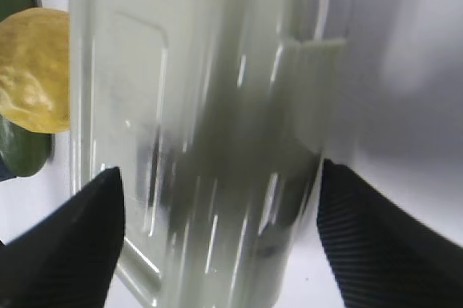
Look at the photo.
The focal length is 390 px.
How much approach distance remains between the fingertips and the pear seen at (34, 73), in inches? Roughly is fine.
Roughly 4 inches.
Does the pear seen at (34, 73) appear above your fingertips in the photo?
Yes.
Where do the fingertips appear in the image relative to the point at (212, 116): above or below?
The fingertips appear below the point at (212, 116) in the image.
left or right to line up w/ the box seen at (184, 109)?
The answer is left.
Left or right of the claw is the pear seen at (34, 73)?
Hmm, left.
